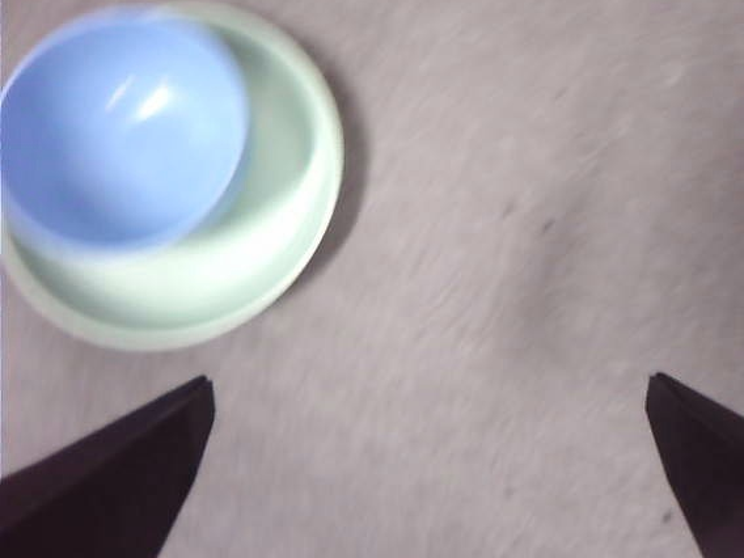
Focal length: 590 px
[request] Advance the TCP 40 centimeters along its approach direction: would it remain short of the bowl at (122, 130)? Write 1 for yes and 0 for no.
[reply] 0
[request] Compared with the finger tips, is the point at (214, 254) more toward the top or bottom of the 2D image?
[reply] The point at (214, 254) is closer to the top edge than the finger tips.
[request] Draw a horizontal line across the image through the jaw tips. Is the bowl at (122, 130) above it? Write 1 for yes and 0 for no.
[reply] 1.
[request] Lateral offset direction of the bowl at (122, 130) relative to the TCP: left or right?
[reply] Left, I think.
